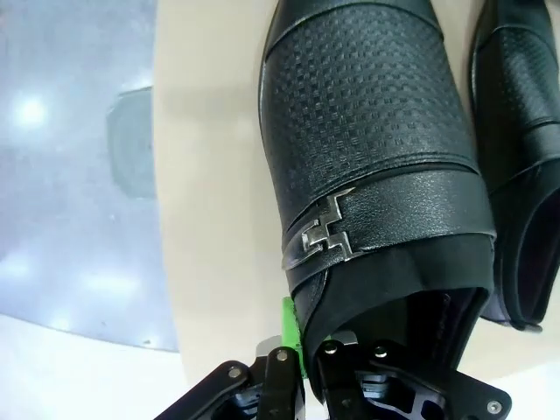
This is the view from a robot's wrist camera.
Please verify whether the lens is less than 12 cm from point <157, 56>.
no
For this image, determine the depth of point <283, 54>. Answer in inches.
About 4.9 in from the camera.
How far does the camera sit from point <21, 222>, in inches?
Somewhere near 46.3 in.
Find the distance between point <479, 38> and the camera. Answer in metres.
The camera is 0.170 m from point <479, 38>.
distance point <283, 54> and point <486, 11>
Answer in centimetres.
Straight line: 16.8 cm.
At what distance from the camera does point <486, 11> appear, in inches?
6.2 in.
